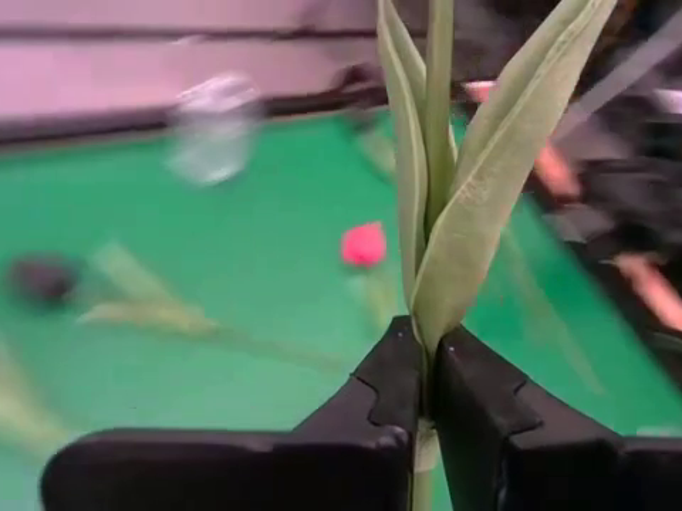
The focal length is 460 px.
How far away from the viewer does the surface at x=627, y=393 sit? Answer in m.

0.589

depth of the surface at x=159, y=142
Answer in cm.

51.4

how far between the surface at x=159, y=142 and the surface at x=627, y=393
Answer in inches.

26.1

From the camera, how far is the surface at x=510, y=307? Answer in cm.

59.0

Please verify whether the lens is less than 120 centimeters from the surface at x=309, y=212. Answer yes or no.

yes

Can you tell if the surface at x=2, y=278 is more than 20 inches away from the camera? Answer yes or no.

no

